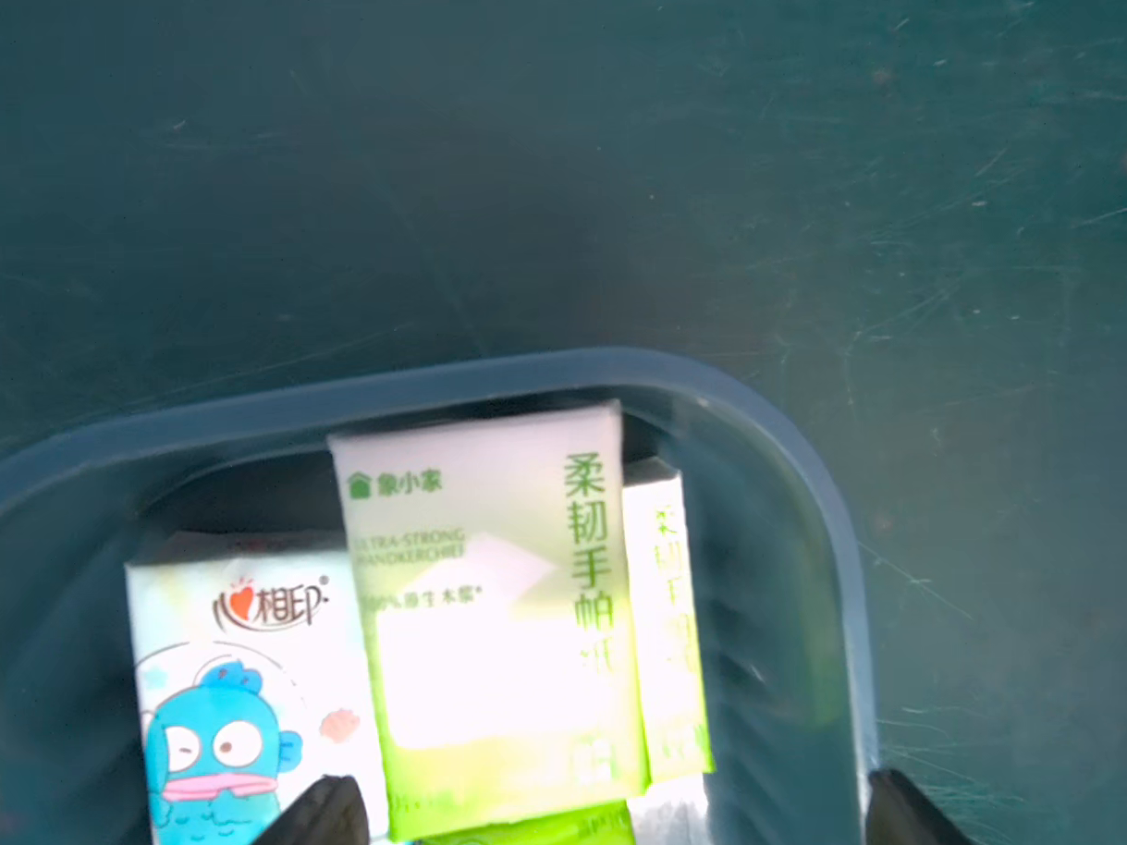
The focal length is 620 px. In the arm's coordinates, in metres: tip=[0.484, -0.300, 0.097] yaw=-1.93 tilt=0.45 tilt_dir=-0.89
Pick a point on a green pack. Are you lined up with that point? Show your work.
Green pack: pixel (490, 616)
Going straight down, the gripper lands at: (586, 698)
Offset right in the picture ≈ -0.017 m
Offset up in the picture ≈ 0.016 m
Picture right, in the arm's axes = (cos(yaw), sin(yaw)) = (cos(-1.93), sin(-1.93)) = (-0.352, -0.936)
Picture up, in the arm's axes = (-sin(yaw), cos(yaw)) = (0.936, -0.352)
Move = offset right × picture right + offset up × picture up = -0.017 × (-0.352, -0.936) + 0.016 × (0.936, -0.352) = (0.021, 0.010) m
Target = tip + move = (0.484, -0.300) + (0.021, 0.010) = (0.505, -0.290) m
Distance to move = √(0.021² + 0.010²) = 0.023 m
Lined up (within 0.02 m)? 0.023 ≥ 0.02, so no
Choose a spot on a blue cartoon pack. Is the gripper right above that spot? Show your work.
Blue cartoon pack: pixel (230, 693)
Going straight down, the gripper lands at: (586, 698)
Offset right in the picture ≈ -0.071 m
Offset up in the picture ≈ -0.006 m
Picture right, in the arm's axes = (cos(yaw), sin(yaw)) = (cos(-1.93), sin(-1.93)) = (-0.352, -0.936)
Picture up, in the arm's axes = (-sin(yaw), cos(yaw)) = (0.936, -0.352)
Move = offset right × picture right + offset up × picture up = -0.071 × (-0.352, -0.936) + (-0.006) × (0.936, -0.352) = (0.019, 0.069) m
Target = tip + move = (0.484, -0.300) + (0.019, 0.069) = (0.503, -0.231) m
Distance to move = √(0.019² + 0.069²) = 0.072 m
Lined up (within 0.02 m)? 0.072 ≥ 0.02, so no
